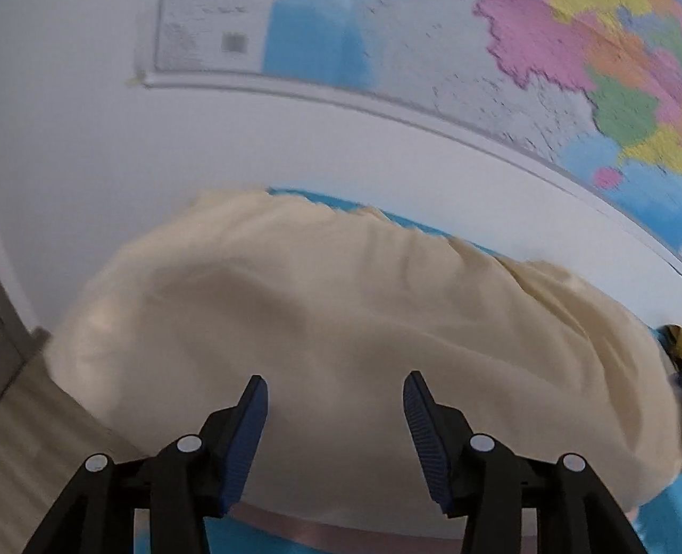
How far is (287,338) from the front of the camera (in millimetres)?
153

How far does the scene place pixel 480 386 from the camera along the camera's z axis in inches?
5.34

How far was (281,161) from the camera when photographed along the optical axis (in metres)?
0.30

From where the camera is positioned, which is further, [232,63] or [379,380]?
[232,63]

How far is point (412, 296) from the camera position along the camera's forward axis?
18.9 centimetres

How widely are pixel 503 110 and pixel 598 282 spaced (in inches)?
9.09

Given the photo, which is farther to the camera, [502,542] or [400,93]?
[400,93]

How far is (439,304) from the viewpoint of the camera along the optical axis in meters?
0.18

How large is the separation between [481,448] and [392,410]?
0.06 metres

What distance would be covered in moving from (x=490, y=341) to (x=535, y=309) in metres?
0.05

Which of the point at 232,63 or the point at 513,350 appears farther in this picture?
the point at 232,63

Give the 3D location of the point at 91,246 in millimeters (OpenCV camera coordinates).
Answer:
(-429, -61, 442)

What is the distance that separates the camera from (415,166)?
0.923ft

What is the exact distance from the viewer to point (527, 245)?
0.30 metres

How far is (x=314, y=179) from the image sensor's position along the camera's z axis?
0.31m

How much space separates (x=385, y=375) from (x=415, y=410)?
3.7 centimetres

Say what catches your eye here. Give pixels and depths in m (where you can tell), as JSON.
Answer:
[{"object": "large cream garment", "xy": [333, 337], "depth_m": 0.152}, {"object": "coloured wall map", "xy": [598, 40]}]

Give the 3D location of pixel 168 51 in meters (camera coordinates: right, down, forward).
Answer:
(-0.171, -0.232, 0.238)
